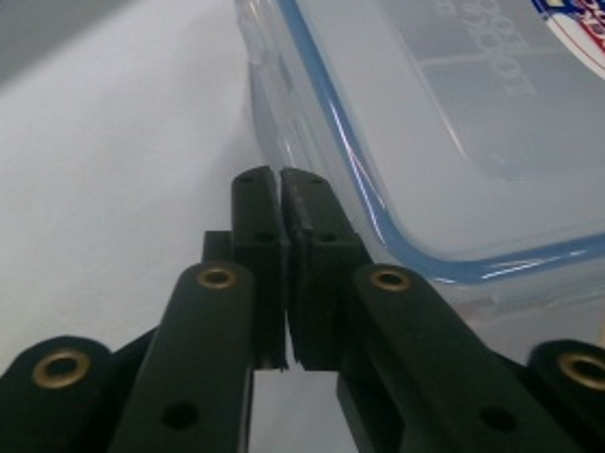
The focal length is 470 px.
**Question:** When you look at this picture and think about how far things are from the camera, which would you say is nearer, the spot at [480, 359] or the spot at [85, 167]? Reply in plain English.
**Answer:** The nearer to the camera, of the spot at [480, 359] and the spot at [85, 167], is the spot at [480, 359].

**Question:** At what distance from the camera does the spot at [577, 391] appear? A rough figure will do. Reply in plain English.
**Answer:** The camera is separated from the spot at [577, 391] by 6 cm.

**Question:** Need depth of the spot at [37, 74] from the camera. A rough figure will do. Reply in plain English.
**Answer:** The depth at the spot at [37, 74] is 18 cm.

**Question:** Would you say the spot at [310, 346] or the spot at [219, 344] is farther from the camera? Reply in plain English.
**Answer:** Out of the spot at [310, 346] and the spot at [219, 344], the one further from the camera is the spot at [310, 346].

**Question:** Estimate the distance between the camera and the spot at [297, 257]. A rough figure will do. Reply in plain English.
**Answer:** From the look of it, the spot at [297, 257] is 9 cm from the camera.

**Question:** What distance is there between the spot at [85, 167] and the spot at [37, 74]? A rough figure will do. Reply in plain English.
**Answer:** The distance separating the spot at [85, 167] and the spot at [37, 74] is roughly 5 cm.

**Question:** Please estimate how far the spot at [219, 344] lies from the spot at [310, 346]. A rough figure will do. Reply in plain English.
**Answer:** A straight line from the spot at [219, 344] to the spot at [310, 346] would be 3 cm long.

